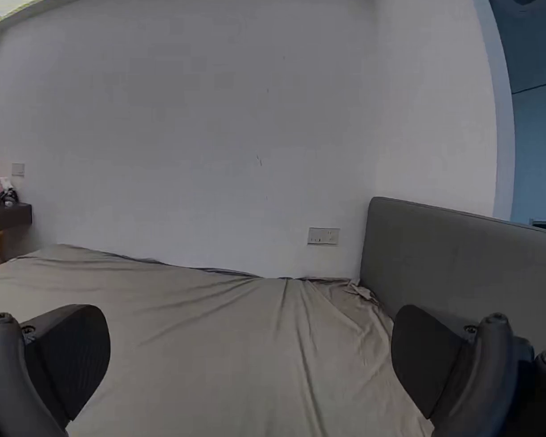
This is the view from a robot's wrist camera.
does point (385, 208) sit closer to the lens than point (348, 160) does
yep
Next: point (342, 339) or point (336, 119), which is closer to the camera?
Point (342, 339) sits closer.
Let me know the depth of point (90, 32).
Close to 3.5 feet.
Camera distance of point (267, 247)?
4.6 feet from the camera.
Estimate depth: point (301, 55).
4.0 feet, roughly.
